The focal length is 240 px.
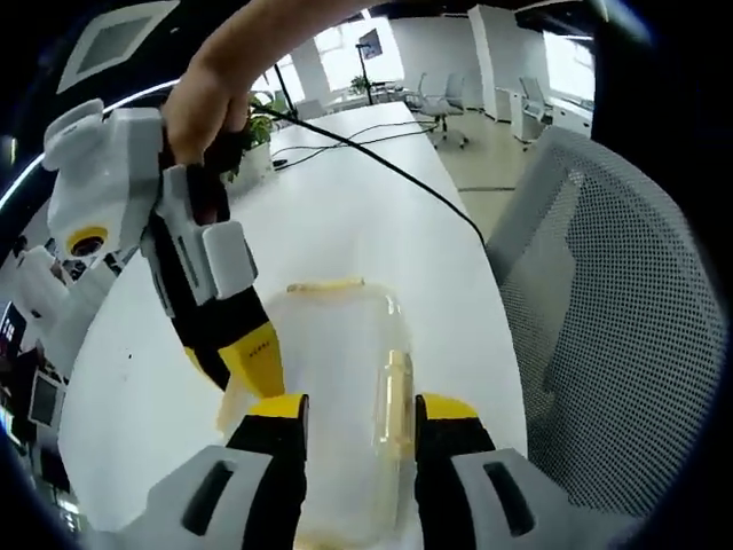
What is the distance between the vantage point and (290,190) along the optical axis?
51.3 centimetres

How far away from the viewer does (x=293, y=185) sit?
1.758 ft

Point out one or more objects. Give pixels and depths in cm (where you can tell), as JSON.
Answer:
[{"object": "grey mesh chair", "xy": [607, 321]}, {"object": "clear plastic food container", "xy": [338, 355]}, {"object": "potted plant", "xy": [261, 119], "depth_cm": 53.3}, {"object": "black cable", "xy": [393, 169]}, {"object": "white table", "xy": [345, 218], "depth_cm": 37.0}]

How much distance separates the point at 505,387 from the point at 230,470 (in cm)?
19.3

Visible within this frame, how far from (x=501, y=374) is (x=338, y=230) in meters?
0.284

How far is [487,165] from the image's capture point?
2111 mm

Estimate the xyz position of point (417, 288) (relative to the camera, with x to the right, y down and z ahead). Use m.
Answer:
(0.057, 0.005, 0.249)

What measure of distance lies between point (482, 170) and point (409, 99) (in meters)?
1.268

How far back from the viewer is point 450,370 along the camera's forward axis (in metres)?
0.183

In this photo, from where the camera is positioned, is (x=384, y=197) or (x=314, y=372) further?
(x=384, y=197)

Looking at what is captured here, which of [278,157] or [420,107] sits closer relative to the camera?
[278,157]

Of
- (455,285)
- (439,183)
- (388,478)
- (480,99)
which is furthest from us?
(480,99)

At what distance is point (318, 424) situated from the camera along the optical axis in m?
0.177

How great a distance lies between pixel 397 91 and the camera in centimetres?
214.3

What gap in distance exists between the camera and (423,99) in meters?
2.342

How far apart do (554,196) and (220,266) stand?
269 mm

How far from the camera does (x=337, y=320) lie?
0.246 metres

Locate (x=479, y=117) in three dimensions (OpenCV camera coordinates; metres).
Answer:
(2.311, -3.304, 3.570)
